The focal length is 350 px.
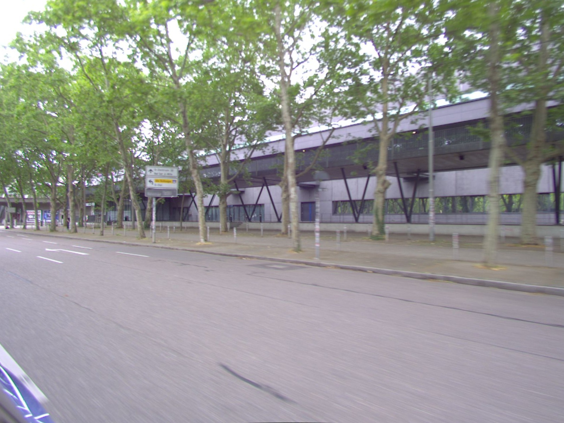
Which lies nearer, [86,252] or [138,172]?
[86,252]

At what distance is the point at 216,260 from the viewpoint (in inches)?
539

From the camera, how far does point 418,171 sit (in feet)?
101

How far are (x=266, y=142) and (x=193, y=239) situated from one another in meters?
9.32

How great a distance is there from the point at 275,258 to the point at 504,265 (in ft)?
25.4

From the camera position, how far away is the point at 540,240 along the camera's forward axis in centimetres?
1493

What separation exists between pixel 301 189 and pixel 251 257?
3407cm

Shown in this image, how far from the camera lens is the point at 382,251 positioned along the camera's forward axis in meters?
15.0

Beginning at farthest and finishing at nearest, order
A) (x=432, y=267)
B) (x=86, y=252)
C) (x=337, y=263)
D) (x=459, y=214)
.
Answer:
(x=459, y=214) → (x=86, y=252) → (x=337, y=263) → (x=432, y=267)

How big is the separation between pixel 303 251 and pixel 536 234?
33.0ft

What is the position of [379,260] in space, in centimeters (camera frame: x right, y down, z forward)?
(348, 169, 1242)

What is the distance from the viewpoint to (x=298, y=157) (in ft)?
88.8

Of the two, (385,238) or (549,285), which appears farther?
(385,238)

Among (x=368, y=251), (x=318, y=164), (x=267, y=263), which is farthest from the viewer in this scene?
(x=318, y=164)

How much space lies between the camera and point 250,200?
182 feet

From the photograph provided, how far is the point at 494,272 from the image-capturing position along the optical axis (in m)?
9.30

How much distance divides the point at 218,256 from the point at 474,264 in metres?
10.0

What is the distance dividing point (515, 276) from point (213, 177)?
36.1 m

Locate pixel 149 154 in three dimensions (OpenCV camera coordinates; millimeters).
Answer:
(-16039, -6738, 43090)

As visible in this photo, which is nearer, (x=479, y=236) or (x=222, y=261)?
(x=222, y=261)

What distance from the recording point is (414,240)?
1979cm

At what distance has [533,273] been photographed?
8979 mm

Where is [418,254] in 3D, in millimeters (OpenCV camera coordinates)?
(5354, 1643, 13610)
